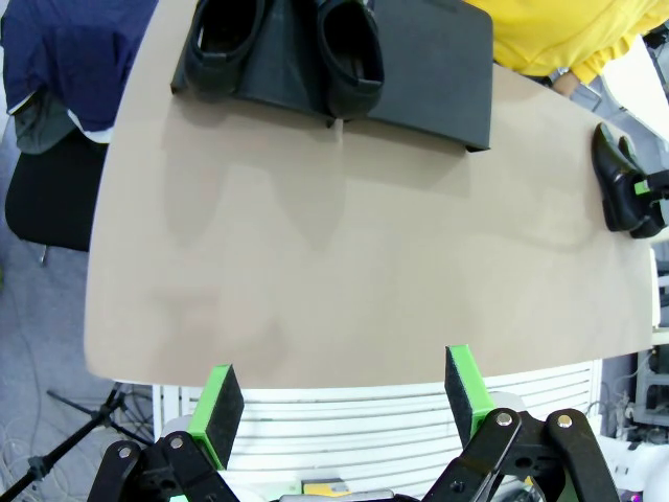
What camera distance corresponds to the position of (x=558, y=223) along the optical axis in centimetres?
64.7

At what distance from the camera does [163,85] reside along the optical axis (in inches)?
17.73

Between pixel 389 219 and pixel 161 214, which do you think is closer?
pixel 161 214

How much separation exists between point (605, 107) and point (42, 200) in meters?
3.227

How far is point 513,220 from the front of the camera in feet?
1.991

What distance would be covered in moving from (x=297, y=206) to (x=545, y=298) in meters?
0.463

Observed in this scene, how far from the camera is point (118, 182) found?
1.376 feet

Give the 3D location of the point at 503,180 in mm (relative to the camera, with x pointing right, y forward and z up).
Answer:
(288, 611, 134)

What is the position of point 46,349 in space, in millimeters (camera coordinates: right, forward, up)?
(-1065, 1060, -337)

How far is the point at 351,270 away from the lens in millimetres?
503

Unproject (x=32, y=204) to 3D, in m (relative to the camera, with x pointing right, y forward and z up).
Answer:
(-0.816, 0.770, 0.141)

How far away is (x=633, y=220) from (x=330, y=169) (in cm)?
66.5

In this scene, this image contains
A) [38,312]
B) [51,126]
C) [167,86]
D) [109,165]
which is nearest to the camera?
[109,165]

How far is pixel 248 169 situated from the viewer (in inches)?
18.72

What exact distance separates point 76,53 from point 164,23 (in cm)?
42.6

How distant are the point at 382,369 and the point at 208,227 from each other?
0.294 m

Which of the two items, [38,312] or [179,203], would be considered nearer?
[179,203]

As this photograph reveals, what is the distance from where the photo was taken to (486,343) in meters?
0.557

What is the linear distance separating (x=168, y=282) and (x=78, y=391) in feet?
3.531

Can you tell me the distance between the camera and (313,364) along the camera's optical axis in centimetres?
47.0

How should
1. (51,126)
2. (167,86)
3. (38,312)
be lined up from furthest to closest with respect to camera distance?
(38,312) → (51,126) → (167,86)

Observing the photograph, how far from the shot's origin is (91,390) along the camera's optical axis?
109.3cm

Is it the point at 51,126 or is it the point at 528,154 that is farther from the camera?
the point at 51,126
